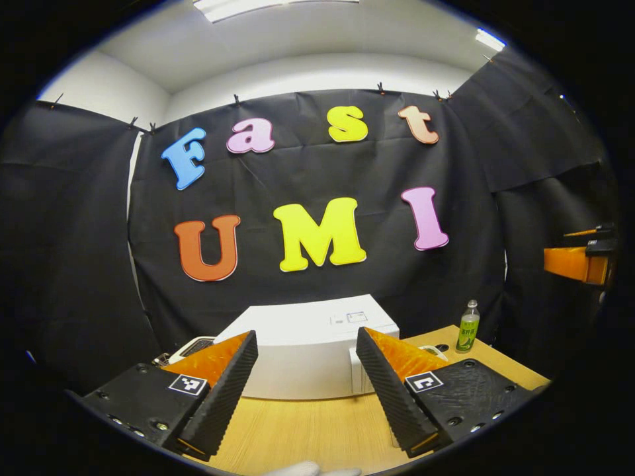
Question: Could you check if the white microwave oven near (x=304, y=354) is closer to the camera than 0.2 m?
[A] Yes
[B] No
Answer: B

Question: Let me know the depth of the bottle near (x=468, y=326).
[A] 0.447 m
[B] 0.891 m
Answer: A

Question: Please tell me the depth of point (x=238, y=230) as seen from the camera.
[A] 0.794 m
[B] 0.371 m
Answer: A

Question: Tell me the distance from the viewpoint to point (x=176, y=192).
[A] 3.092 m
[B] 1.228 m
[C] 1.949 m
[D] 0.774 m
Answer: D

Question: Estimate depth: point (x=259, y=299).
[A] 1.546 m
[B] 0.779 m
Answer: B

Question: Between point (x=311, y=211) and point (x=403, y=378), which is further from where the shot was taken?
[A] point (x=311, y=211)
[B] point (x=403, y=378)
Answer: A

